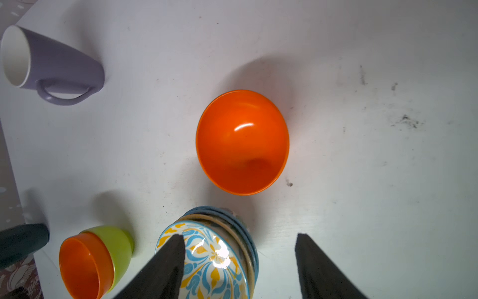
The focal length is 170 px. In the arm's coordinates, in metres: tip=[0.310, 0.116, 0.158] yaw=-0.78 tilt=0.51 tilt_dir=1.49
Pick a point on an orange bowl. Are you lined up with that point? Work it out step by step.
Orange bowl: pixel (243, 133)
Spot straight below the gripper: (269, 191)
Gap right in the picture ≈ -0.046 m
Gap up in the picture ≈ 0.059 m
Picture right, in the arm's axes = (cos(yaw), sin(yaw)) = (cos(-0.78), sin(-0.78)) = (0.711, -0.703)
Picture up, in the arm's axes = (-sin(yaw), cos(yaw)) = (0.703, 0.711)
Move = gap right × picture right + gap up × picture up = -0.046 × (0.711, -0.703) + 0.059 × (0.703, 0.711) = (0.009, 0.074) m
New position = tip + move = (0.310, 0.116) + (0.009, 0.074) = (0.319, 0.190) m
Length of the move = √(0.009² + 0.074²) = 0.075 m
Lined up (within 0.02 m)? 0.075 ≥ 0.02, so no
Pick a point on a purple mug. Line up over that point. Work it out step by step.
Purple mug: pixel (43, 65)
Spot straight below the gripper: (269, 191)
Gap right in the picture ≈ -0.322 m
Gap up in the picture ≈ 0.148 m
Picture right, in the arm's axes = (cos(yaw), sin(yaw)) = (cos(-0.78), sin(-0.78)) = (0.711, -0.703)
Picture up, in the arm's axes = (-sin(yaw), cos(yaw)) = (0.703, 0.711)
Move = gap right × picture right + gap up × picture up = -0.322 × (0.711, -0.703) + 0.148 × (0.703, 0.711) = (-0.125, 0.332) m
New position = tip + move = (0.310, 0.116) + (-0.125, 0.332) = (0.185, 0.448) m
Length of the move = √((-0.125)² + 0.332²) = 0.355 m
Lined up before the move (within 0.02 m)? 0.355 ≥ 0.02, so no
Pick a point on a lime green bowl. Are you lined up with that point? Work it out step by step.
Lime green bowl: pixel (117, 239)
Spot straight below the gripper: (269, 191)
Gap right in the picture ≈ -0.275 m
Gap up in the picture ≈ -0.120 m
Picture right, in the arm's axes = (cos(yaw), sin(yaw)) = (cos(-0.78), sin(-0.78)) = (0.711, -0.703)
Picture up, in the arm's axes = (-sin(yaw), cos(yaw)) = (0.703, 0.711)
Move = gap right × picture right + gap up × picture up = -0.275 × (0.711, -0.703) + (-0.120) × (0.703, 0.711) = (-0.280, 0.108) m
New position = tip + move = (0.310, 0.116) + (-0.280, 0.108) = (0.030, 0.224) m
Length of the move = √((-0.280)² + 0.108²) = 0.300 m
Lined up (within 0.02 m)? 0.300 ≥ 0.02, so no
